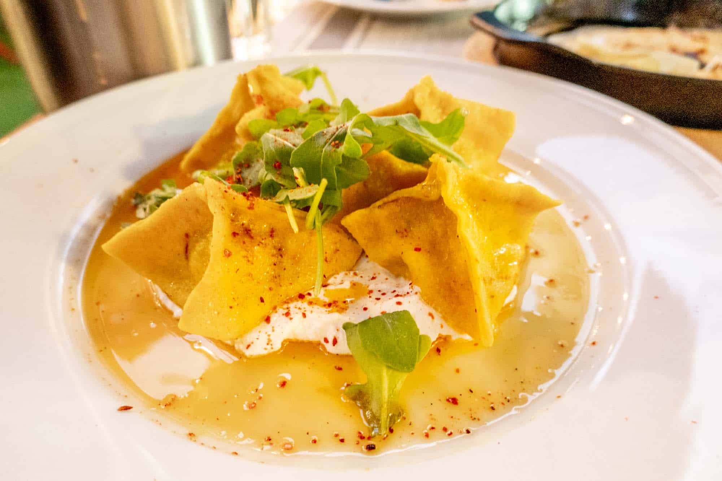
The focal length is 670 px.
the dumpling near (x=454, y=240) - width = 0.060 meters
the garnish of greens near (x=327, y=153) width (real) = 0.092 meters
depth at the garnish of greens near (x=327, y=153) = 0.216 meters
